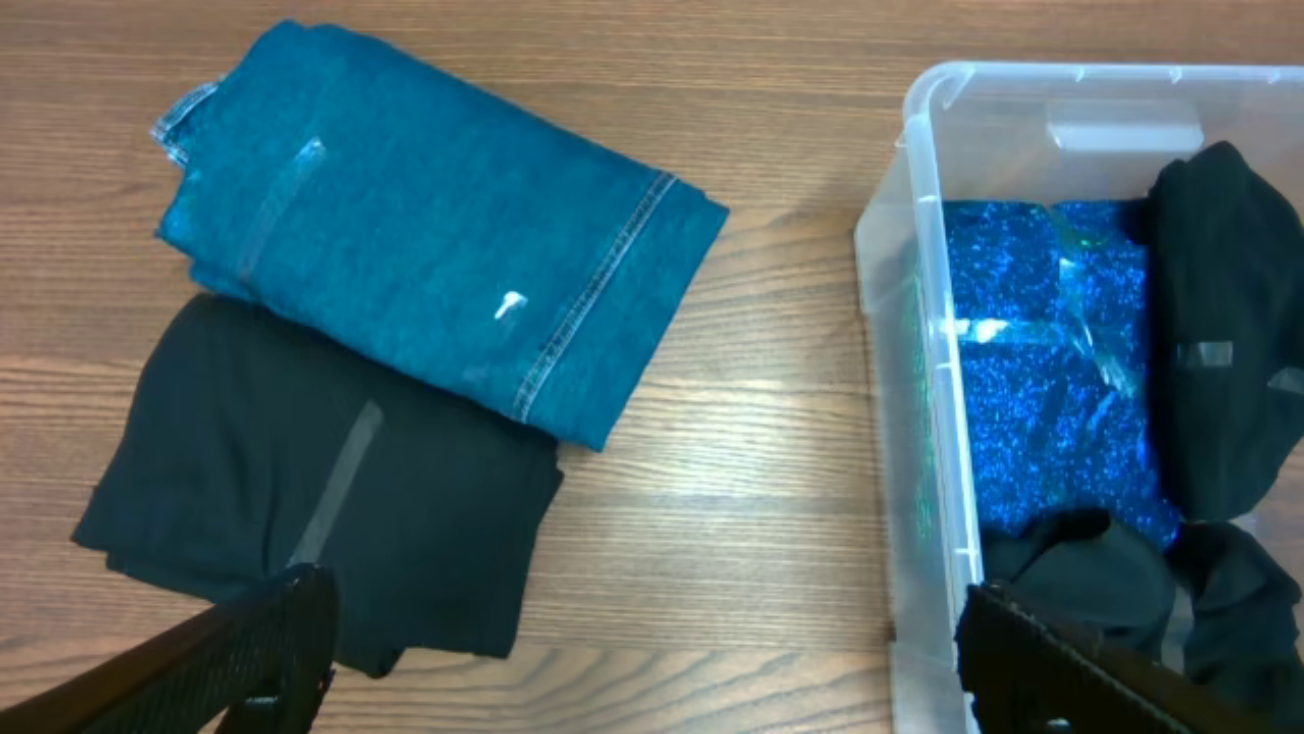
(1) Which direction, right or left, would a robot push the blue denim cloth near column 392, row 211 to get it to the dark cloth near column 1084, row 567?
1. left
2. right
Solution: 2. right
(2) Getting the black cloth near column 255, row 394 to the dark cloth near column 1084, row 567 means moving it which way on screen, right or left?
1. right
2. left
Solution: 1. right
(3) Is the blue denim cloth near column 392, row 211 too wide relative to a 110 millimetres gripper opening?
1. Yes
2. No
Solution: 1. Yes
